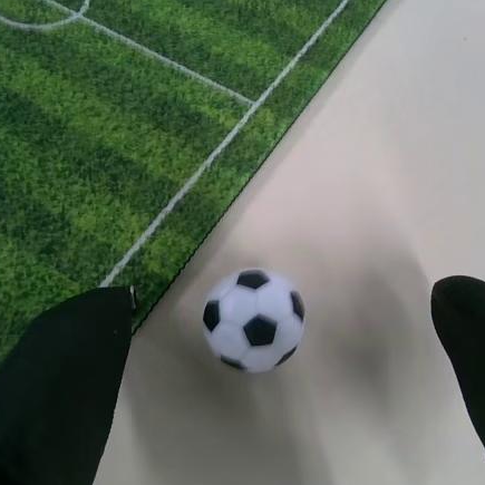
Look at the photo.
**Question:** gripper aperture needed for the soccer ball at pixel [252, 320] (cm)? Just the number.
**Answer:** 2.2

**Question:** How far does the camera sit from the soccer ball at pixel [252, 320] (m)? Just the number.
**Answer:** 0.092

